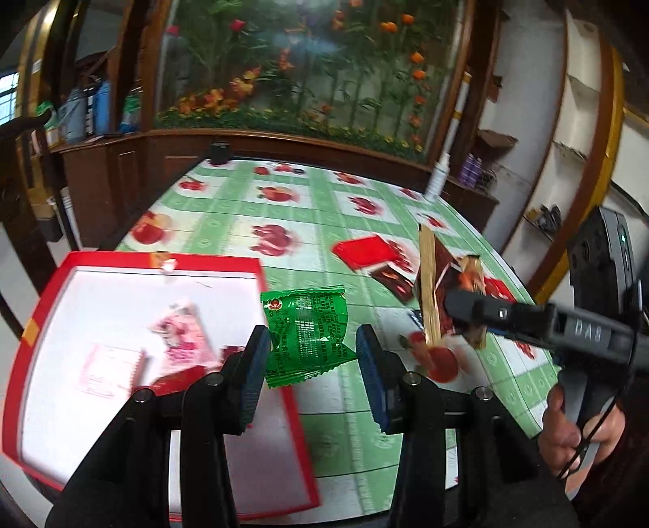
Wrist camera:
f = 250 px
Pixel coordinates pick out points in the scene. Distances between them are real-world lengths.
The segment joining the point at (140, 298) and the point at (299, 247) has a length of 24 cm.
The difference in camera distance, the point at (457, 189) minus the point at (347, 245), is 100 cm.
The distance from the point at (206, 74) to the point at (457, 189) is 167 cm.
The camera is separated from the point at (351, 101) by 122 cm.
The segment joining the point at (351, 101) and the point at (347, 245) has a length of 127 cm.
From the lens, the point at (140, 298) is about 22 cm away.
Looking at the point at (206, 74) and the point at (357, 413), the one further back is the point at (206, 74).
